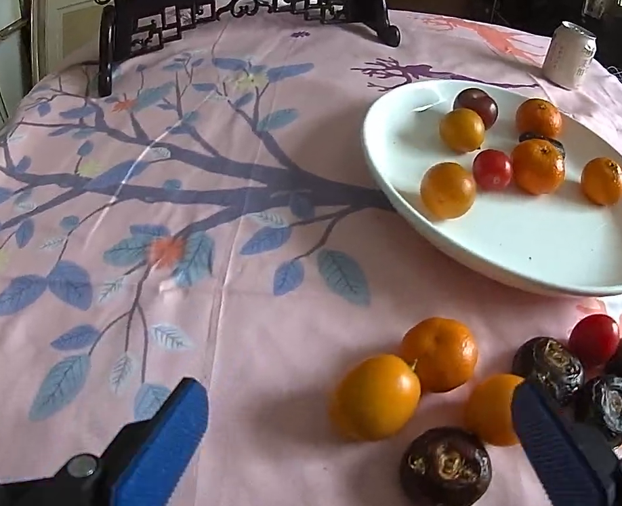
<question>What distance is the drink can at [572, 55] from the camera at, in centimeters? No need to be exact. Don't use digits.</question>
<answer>Forty-four centimetres.</answer>
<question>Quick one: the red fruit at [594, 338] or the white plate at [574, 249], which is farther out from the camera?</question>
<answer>The white plate.</answer>
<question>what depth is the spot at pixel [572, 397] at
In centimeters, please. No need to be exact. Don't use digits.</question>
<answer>Seventeen centimetres.</answer>
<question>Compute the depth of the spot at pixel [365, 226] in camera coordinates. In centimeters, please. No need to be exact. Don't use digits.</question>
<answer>Twenty-seven centimetres.</answer>
